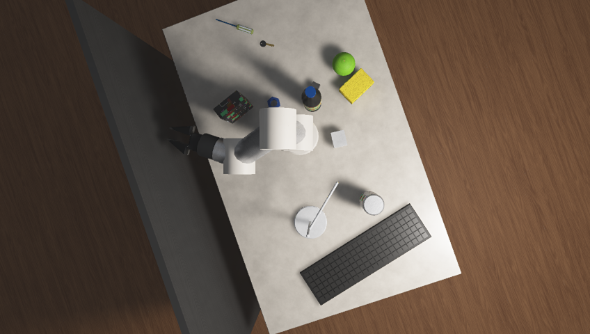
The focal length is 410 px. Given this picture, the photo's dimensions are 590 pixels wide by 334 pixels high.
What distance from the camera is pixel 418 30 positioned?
2.052m

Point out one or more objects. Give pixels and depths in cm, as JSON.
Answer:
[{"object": "block", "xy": [339, 138], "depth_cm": 132.4}, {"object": "can", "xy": [371, 203], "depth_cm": 124.2}, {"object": "bottle", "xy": [312, 99], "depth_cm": 118.1}, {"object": "box", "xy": [233, 107], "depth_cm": 121.8}]

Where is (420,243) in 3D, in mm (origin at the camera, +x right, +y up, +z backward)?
(413, -250, -1341)

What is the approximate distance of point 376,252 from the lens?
1.348 metres

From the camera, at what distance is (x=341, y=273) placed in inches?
53.42

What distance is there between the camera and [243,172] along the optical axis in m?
1.165

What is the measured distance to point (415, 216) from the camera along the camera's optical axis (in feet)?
4.388

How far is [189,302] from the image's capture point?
1.096 meters

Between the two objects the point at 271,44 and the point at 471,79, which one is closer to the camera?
the point at 271,44

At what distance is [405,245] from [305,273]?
0.342 meters

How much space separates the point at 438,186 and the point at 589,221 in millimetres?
750

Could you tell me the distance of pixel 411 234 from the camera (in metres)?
1.339

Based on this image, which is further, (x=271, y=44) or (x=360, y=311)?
(x=360, y=311)

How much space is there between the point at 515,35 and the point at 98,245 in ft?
7.885

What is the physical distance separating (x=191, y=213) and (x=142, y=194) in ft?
1.015

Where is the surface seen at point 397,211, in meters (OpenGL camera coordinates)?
(0.338, -0.148, -1.345)

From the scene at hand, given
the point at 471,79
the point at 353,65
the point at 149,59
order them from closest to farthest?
the point at 353,65, the point at 149,59, the point at 471,79

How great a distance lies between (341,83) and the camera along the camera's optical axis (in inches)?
53.64
